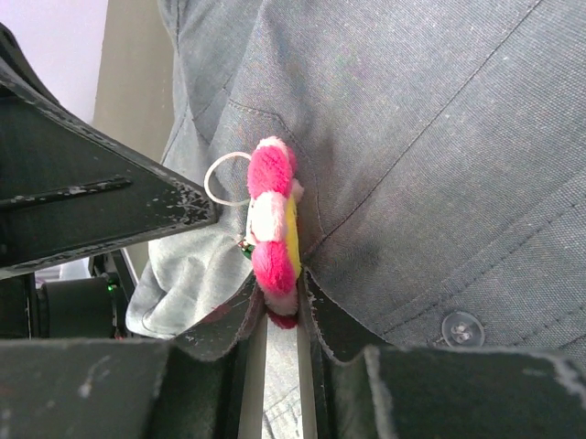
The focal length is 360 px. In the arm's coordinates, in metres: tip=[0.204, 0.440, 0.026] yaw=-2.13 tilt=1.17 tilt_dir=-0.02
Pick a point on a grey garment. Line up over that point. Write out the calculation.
Grey garment: pixel (430, 116)
Where the gripper would land: (298, 270)
Error right in the image ≈ 0.062 m
Error up in the image ≈ 0.052 m
Image right, in the arm's axes = (cos(yaw), sin(yaw)) = (cos(-2.13), sin(-2.13)) = (-0.531, -0.848)
Image up, in the arm's axes = (-sin(yaw), cos(yaw)) = (0.848, -0.531)
Move = error right × image right + error up × image up = 0.062 × (-0.531, -0.848) + 0.052 × (0.848, -0.531) = (0.011, -0.080) m
Goal = tip + move = (0.204, 0.440) + (0.011, -0.080) = (0.215, 0.360) m
Length of the move = √(0.011² + (-0.080)²) = 0.081 m
Lined up to begin with (within 0.02 m)? 0.081 ≥ 0.02, so no
